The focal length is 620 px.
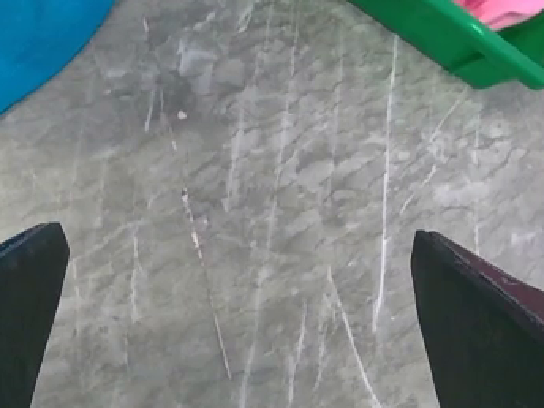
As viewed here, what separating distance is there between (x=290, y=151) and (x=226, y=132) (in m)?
0.04

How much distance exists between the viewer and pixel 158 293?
33.3cm

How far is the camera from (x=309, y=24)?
1.293 feet

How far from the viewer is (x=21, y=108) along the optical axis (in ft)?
1.03

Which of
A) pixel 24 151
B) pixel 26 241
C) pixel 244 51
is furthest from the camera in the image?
pixel 244 51

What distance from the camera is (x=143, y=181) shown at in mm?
337

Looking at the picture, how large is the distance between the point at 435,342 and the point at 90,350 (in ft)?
0.74

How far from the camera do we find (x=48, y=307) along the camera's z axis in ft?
0.46

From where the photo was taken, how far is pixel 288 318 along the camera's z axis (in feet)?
1.19

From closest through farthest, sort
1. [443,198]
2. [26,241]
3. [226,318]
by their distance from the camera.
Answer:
[26,241]
[226,318]
[443,198]

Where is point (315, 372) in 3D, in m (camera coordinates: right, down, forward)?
(0.025, 0.097, 0.365)

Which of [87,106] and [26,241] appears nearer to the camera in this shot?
[26,241]

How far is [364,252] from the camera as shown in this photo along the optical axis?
0.39 metres

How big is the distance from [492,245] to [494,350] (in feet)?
1.16

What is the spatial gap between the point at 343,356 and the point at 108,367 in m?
0.14

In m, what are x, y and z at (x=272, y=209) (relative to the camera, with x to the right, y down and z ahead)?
(0.000, 0.003, 0.366)

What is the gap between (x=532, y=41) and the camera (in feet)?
1.37

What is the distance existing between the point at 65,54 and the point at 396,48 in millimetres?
220

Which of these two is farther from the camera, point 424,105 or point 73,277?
point 424,105

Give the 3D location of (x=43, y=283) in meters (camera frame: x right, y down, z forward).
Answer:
(-0.050, 0.017, 0.135)

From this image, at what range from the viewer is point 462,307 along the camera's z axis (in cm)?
11.6

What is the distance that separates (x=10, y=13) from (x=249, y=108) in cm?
14.1

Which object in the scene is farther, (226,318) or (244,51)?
(244,51)
